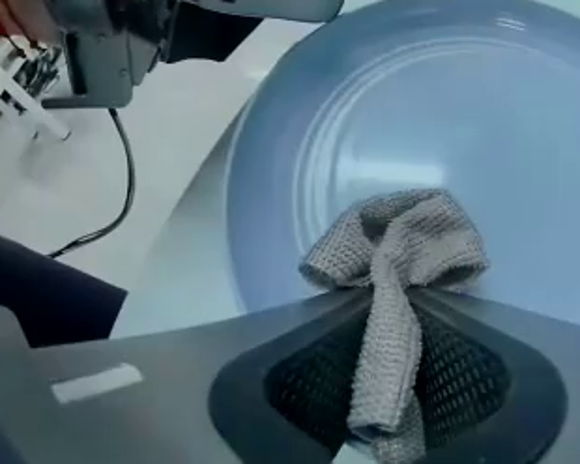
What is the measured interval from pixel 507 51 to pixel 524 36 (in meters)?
0.018

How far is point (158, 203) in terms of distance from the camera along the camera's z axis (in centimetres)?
122.1

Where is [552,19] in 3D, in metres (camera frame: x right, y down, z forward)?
(0.148, -0.118, 0.083)

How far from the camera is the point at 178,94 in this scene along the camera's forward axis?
135.9cm

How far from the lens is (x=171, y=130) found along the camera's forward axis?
1304mm

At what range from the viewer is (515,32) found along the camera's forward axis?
10.2 cm

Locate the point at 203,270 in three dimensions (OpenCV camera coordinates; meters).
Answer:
(-0.045, 0.020, 0.156)

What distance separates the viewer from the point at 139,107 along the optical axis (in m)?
1.449

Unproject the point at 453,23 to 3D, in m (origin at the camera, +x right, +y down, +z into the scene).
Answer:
(0.091, -0.122, 0.116)

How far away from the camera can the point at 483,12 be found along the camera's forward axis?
4.11 inches

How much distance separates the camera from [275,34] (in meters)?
1.252

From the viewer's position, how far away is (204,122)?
4.062 ft

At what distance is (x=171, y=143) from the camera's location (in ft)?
4.210

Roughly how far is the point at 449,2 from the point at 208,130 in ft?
4.047

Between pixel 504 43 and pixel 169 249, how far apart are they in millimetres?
232
